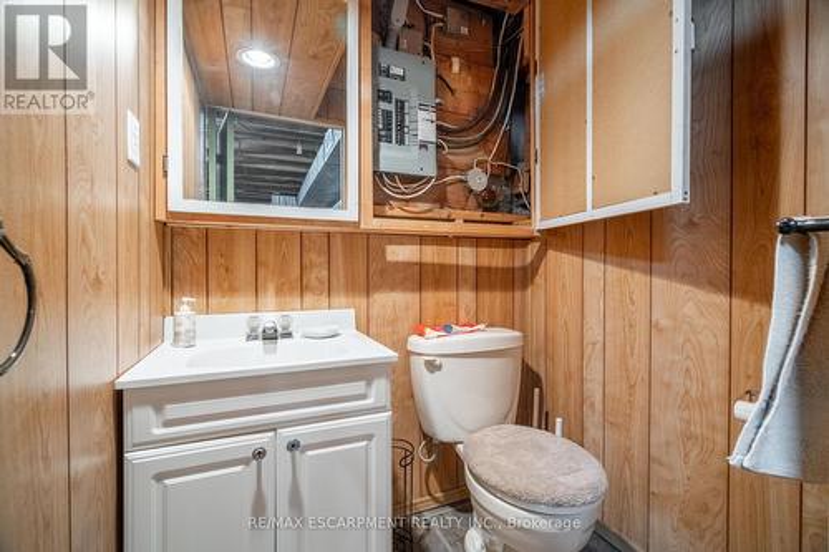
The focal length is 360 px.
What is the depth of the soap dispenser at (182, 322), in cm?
109.4
